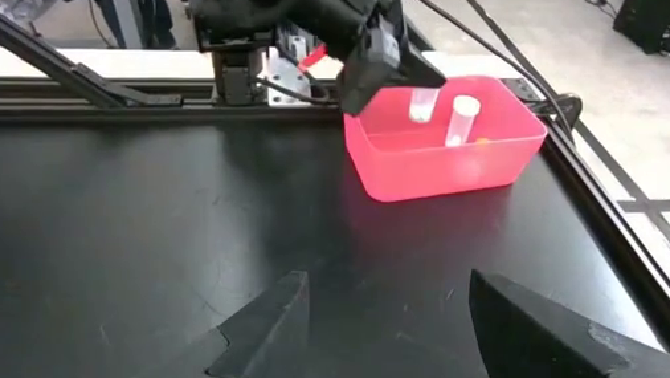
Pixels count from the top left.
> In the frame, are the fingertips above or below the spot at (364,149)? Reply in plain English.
The fingertips appear below the spot at (364,149) in the frame.
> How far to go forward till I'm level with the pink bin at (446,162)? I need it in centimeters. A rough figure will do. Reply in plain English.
The gripper's remaining advance to be level with the pink bin at (446,162) is 30 cm.
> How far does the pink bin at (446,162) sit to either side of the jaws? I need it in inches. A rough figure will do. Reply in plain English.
The left/right gap between the gripper fingers and the pink bin at (446,162) measures 3 in right.
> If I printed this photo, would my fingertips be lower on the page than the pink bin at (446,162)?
Yes.
